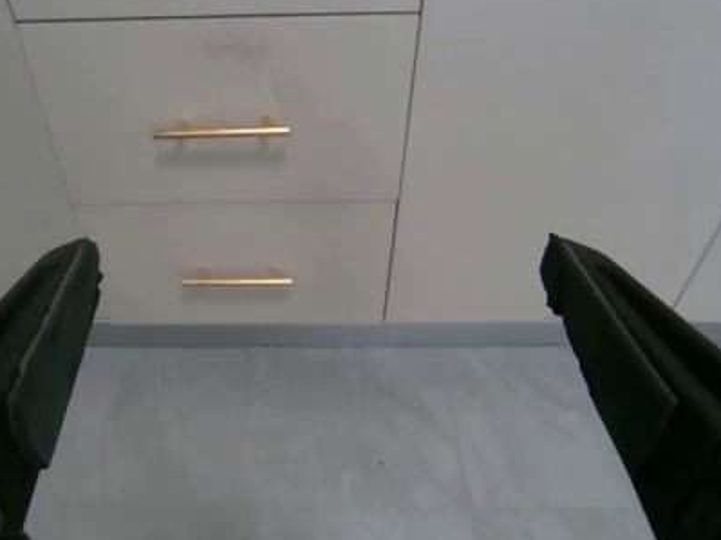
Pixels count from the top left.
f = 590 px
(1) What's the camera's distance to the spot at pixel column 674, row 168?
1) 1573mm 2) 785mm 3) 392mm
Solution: 2
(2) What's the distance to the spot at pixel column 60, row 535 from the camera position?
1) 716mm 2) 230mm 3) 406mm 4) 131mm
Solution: 1
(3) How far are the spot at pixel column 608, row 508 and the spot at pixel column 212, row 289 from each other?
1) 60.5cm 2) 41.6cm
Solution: 1
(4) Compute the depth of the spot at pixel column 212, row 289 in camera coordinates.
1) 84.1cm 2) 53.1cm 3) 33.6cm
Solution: 1
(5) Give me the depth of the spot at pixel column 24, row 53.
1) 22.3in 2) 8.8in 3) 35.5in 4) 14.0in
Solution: 1
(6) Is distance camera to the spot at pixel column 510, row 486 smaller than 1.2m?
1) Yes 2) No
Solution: 1
